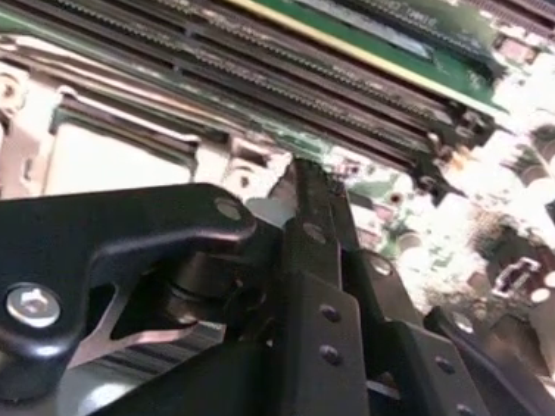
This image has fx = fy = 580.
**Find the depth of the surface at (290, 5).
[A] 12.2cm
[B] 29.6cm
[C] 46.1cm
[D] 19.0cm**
A

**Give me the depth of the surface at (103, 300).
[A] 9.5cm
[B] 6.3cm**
A

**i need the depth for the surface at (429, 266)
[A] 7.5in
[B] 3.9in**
A

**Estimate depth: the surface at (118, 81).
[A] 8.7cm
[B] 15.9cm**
B

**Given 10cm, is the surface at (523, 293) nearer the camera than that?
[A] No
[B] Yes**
A

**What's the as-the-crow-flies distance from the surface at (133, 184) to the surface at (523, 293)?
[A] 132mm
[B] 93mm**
A

